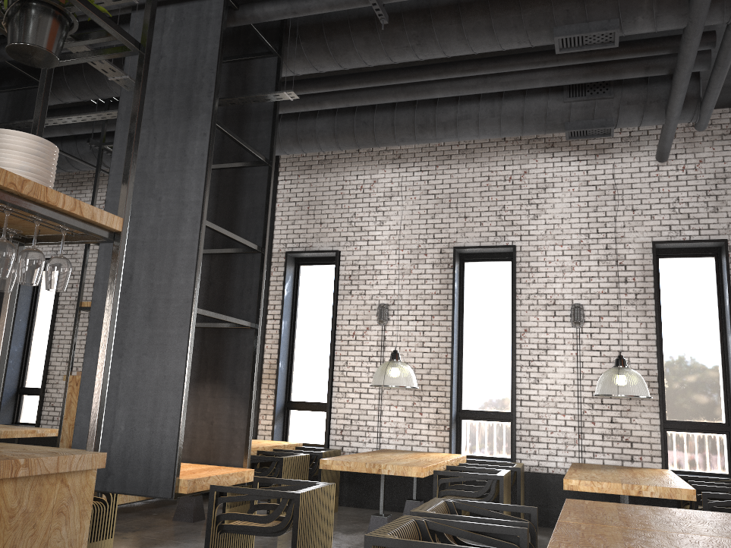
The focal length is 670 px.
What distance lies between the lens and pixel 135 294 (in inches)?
185

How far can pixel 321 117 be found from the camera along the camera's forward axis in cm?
793

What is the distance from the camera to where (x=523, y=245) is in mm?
8580

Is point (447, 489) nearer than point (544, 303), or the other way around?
point (447, 489)

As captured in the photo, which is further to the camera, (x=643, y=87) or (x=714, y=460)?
(x=714, y=460)

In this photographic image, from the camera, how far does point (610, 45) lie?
214 inches

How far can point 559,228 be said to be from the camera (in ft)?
27.8

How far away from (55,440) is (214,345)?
20.1 feet

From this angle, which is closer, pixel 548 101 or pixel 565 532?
pixel 565 532

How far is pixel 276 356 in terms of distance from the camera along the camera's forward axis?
30.8 ft

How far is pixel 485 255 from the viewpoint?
8934 mm

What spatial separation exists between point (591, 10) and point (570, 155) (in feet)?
11.6

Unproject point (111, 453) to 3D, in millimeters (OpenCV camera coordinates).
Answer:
(-1687, 1194, 4510)

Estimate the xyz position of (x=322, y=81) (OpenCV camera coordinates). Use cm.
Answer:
(-45, -204, 707)

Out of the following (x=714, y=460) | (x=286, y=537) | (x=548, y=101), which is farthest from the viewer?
(x=714, y=460)

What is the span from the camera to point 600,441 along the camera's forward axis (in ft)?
25.8

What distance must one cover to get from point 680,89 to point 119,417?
5531 millimetres

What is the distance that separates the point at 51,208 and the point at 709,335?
7582mm

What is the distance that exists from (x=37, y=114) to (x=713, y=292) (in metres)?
7.55

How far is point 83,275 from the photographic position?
728 centimetres

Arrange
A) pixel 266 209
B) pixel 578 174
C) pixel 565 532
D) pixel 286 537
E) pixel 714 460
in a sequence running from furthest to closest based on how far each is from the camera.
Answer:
pixel 578 174
pixel 714 460
pixel 286 537
pixel 266 209
pixel 565 532

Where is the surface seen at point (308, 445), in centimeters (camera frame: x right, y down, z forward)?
(-78, 233, 926)

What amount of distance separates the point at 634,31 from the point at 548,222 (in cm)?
345
